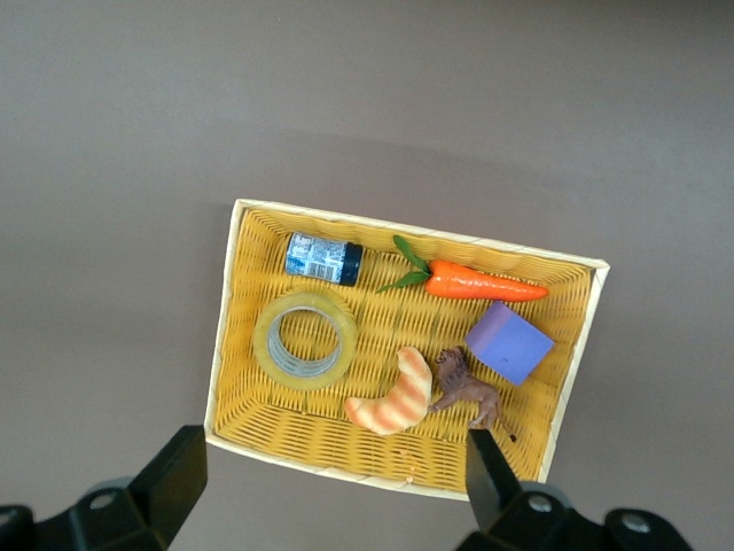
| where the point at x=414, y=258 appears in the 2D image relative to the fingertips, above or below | Above. |
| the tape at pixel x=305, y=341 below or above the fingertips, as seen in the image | Above. |
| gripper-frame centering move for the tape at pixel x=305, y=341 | Left by 2.2 inches; down by 1.8 inches. |
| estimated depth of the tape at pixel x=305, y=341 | 18.9 inches. |
